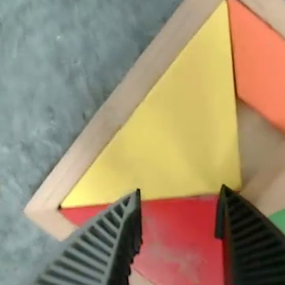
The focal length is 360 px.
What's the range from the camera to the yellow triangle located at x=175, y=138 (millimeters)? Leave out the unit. 130
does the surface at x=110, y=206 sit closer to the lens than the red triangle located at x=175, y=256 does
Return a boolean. True
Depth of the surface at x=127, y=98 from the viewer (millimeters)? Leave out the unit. 130
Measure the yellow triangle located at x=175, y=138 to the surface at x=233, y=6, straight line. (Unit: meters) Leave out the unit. 0.049
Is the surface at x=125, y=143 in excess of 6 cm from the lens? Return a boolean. True
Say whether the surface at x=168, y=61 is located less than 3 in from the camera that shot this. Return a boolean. False
